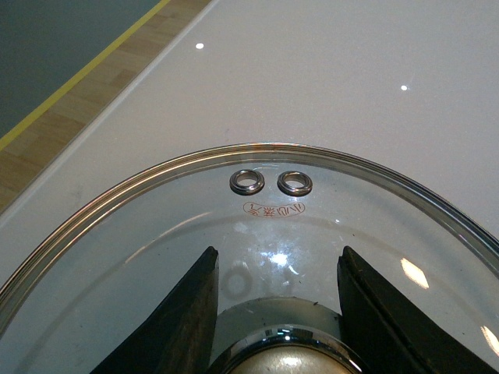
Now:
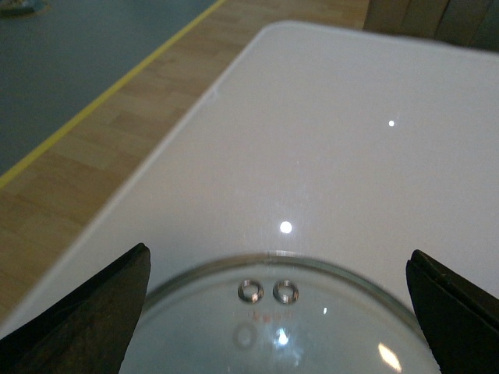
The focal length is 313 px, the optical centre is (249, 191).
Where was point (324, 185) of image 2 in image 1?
[337, 92]
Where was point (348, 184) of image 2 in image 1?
[365, 91]
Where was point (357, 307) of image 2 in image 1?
[377, 212]
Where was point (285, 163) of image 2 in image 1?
[292, 71]
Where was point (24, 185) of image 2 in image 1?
[26, 145]
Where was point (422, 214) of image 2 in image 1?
[454, 120]
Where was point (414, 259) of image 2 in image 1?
on the gripper
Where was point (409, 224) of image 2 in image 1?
[438, 130]
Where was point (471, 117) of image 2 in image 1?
out of view
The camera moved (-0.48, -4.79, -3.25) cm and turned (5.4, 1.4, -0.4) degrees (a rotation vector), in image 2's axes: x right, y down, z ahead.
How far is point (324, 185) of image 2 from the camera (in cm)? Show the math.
Same point in image 1: (337, 92)
Lens distortion: small
Without the rotation = (337, 92) rotated by (-5.4, -1.4, 0.4) degrees = (327, 125)
Parallax in y = 125 - 185 = -60 px
Pixels from centre = 125 - 191 = -66 px
Depth = (focal length * move down - pixels from centre * move ahead) / parallax = (313 * (-4.79) - (-66) * (-3.25)) / (-60) = (-1499.27 - 214.5) / (-60) = -1713.77 / (-60) = 28.6 cm
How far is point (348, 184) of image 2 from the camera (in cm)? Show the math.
Same point in image 1: (365, 91)
Lens distortion: small
Without the rotation = (365, 91) rotated by (-5.4, -1.4, 0.4) degrees = (354, 124)
Parallax in y = 124 - 184 = -60 px
Pixels from centre = 124 - 191 = -67 px
Depth = (focal length * move down - pixels from centre * move ahead) / parallax = (313 * (-4.79) - (-67) * (-3.25)) / (-60) = (-1499.27 - 217.75) / (-60) = -1717.02 / (-60) = 28.6 cm
